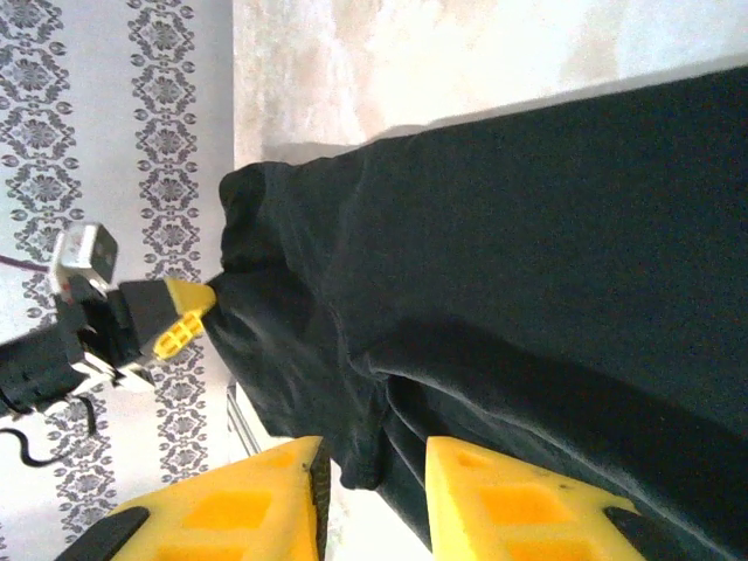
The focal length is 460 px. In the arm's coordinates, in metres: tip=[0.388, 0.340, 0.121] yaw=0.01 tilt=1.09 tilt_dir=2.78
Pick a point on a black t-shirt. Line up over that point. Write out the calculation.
Black t-shirt: at (526, 233)
Going straight down, the gripper lands at: (658, 377)
Gap right in the picture ≈ -0.055 m
Gap up in the picture ≈ 0.045 m
Picture right, in the arm's axes = (cos(yaw), sin(yaw)) = (cos(0.01), sin(0.01)) = (1.000, 0.010)
Picture up, in the arm's axes = (-sin(yaw), cos(yaw)) = (-0.010, 1.000)
Move = gap right · picture right + gap up · picture up = -0.055 · (1.000, 0.010) + 0.045 · (-0.010, 1.000) = (-0.055, 0.044) m
Target = tip + move = (0.388, 0.340) + (-0.055, 0.044) = (0.333, 0.384) m
Distance to move = √((-0.055)² + 0.044²) = 0.070 m
Lined up before the move (within 0.02 m)? 0.070 ≥ 0.02, so no
